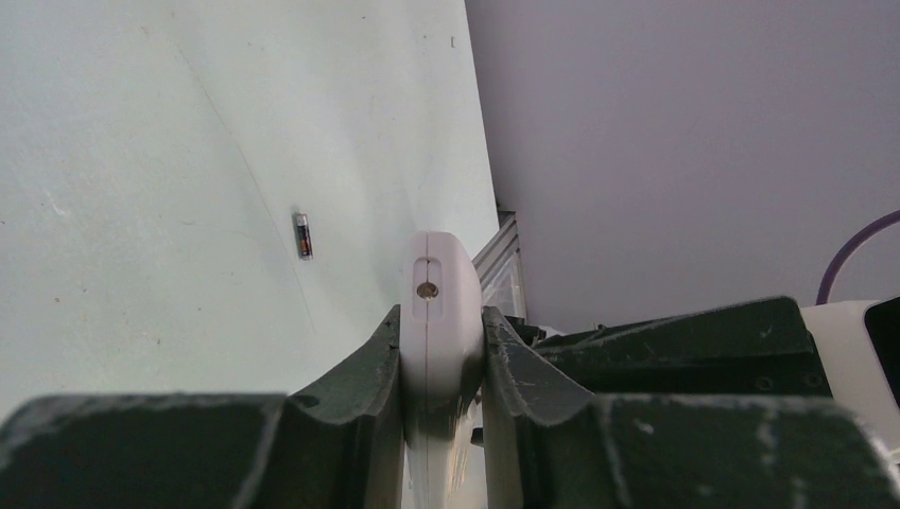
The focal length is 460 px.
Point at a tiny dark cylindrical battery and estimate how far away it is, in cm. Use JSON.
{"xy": [301, 223], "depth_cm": 41.5}
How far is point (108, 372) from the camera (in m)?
0.29
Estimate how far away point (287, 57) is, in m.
0.39
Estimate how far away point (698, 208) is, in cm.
69.7
